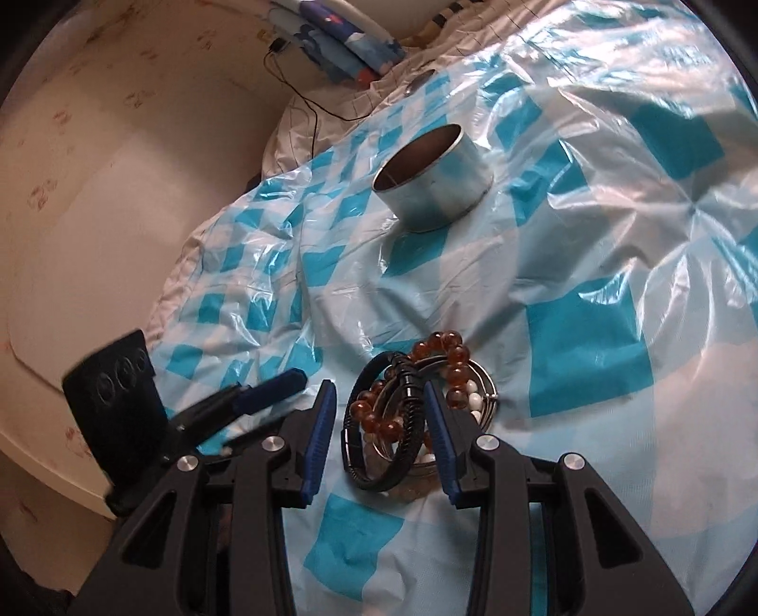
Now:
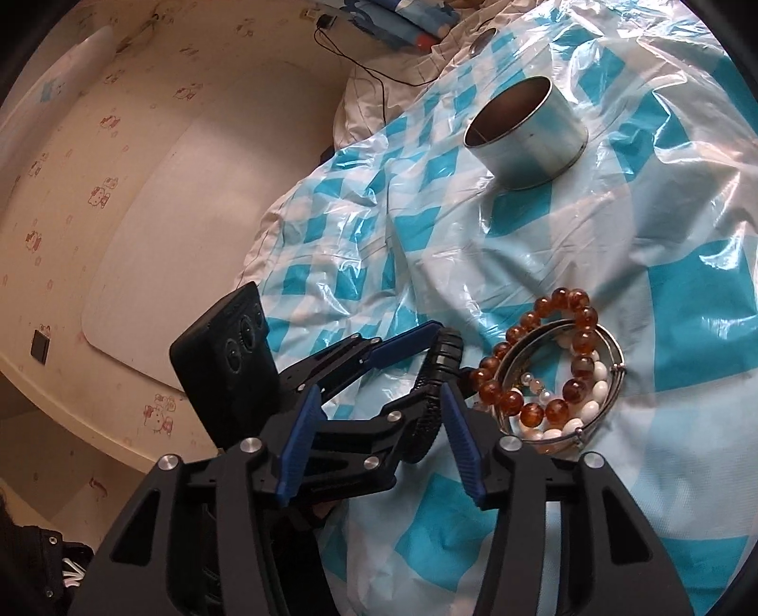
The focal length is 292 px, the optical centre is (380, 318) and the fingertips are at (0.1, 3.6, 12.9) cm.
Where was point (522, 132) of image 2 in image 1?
[426, 178]
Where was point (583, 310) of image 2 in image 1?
[455, 348]
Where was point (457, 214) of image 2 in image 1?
[360, 254]
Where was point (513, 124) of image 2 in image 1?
[418, 171]
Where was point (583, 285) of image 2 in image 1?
[464, 323]
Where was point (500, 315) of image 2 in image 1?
[389, 350]
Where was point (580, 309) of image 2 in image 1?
[452, 347]
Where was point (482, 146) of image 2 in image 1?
[388, 190]
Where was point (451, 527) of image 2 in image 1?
[351, 542]
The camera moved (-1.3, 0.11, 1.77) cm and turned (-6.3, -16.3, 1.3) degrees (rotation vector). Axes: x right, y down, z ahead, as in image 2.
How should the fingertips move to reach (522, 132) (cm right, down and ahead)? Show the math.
In image 1: (426, 178)
Lens distortion: too large to triangulate
Depth ≈ 14.7 cm
Right of the camera ≈ 9.4 cm
Down from the camera ≈ -12.3 cm
From the fingertips = (right, down, depth) − fingertips = (9.4, -12.3, 14.7) − (0.1, 3.6, 12.9) = (9.3, -15.9, 1.8) cm
Between the fingers? no
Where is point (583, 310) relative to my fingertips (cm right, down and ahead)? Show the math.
In image 1: (455, 348)
Lens distortion: too large to triangulate
Depth ≈ 11.3 cm
Right of the camera ≈ 9.5 cm
Down from the camera ≈ -0.4 cm
From the fingertips = (right, down, depth) − fingertips = (9.5, -0.4, 11.3) − (0.1, 3.6, 12.9) = (9.4, -4.0, -1.6) cm
Between the fingers? no
